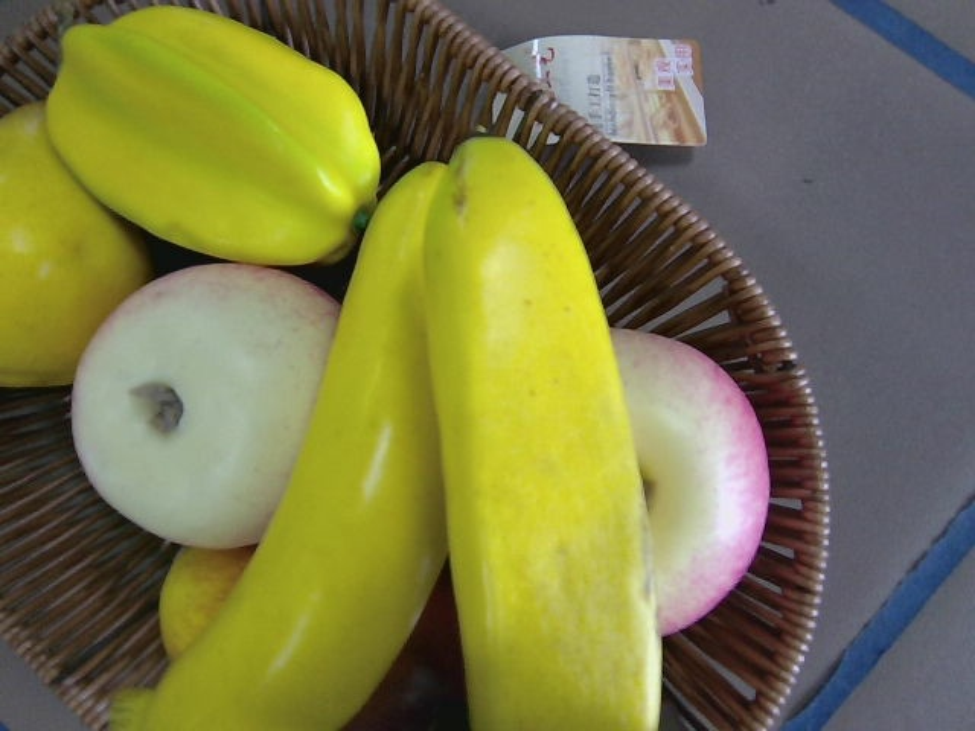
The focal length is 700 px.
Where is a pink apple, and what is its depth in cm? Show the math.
Pixel: (698, 440)
Edges: (681, 343), (722, 597)
Apparent size = √((722 - 681)² + (597 - 343)²) = 257 px
Real size ≈ 6.2 cm
Depth = focal length × real size / apparent size = 700 × 6.2 / 257 = 16.9 cm
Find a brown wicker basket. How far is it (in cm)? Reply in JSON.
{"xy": [83, 571], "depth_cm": 23.1}
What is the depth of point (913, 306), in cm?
23.3
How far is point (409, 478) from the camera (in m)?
0.136
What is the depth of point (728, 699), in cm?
19.6
